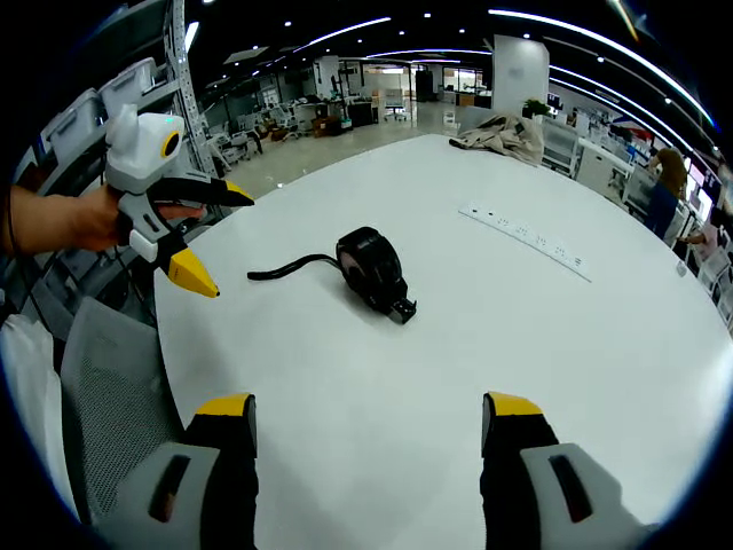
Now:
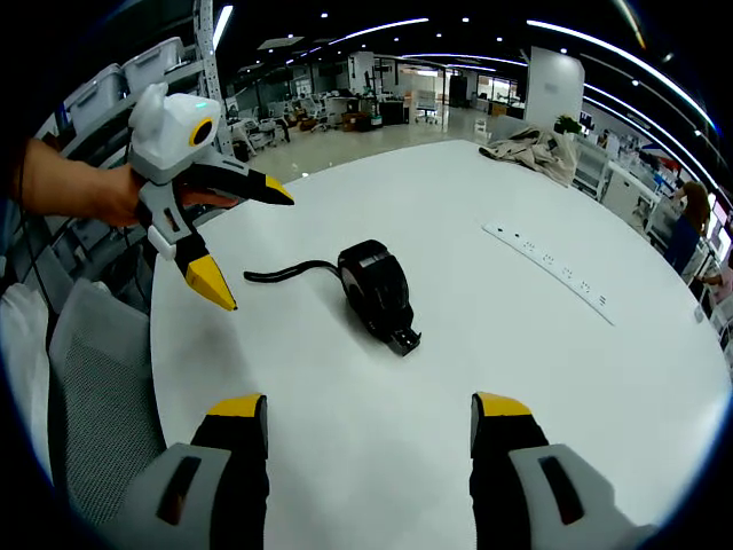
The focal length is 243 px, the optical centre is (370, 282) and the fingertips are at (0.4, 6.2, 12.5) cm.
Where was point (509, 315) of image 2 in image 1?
[491, 281]
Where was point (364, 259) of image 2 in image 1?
[361, 242]
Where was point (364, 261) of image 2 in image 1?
[361, 244]
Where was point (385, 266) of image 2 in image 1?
[379, 246]
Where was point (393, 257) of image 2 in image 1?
[384, 238]
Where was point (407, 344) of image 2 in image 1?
[405, 312]
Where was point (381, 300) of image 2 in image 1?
[379, 275]
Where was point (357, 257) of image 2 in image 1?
[354, 241]
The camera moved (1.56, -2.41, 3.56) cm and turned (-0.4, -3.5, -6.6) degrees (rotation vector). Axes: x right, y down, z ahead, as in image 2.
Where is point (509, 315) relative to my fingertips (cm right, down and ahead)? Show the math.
Same point in image 1: (491, 281)
Lens distortion: too large to triangulate
Depth by eye: about 26.7 cm
Right of the camera: about 17.3 cm
Down from the camera: about 4.1 cm
From the fingertips = (right, down, depth) - fingertips = (17.3, 4.1, 26.7) - (0.4, 6.2, 12.5) = (16.9, -2.1, 14.2) cm
Would closing now pinch that exact spot? no
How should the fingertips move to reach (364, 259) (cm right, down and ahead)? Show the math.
Same point in image 1: (361, 242)
Lens distortion: small
Corrected for the turn = (361, 242) rotated by (0.4, 3.5, 6.6) degrees = (381, 240)
Parallax in y = 240 - 259 = -19 px
Pixels from centre = 240 - 282 = -42 px
Depth = (focal length * move down - pixels from centre * move ahead) / parallax = (243 * (-2.41) - (-42) * 3.56) / (-19) = (-585.63 - (-149.52)) / (-19) = -436.11 / (-19) = 23.0 cm
Right of the camera = (x - centre x) * depth / focal length = (364 - 370) * 23.0 / 243 = -0.6 cm
Down from the camera = (y - centre y) * depth / focal length = (259 - 282) * 23.0 / 243 = -2.2 cm
From the fingertips = (right, down, depth) - fingertips = (-0.6, -2.2, 23.0) - (0.4, 6.2, 12.5) = (-1.0, -8.4, 10.5) cm
Would closing now pinch that exact spot? no
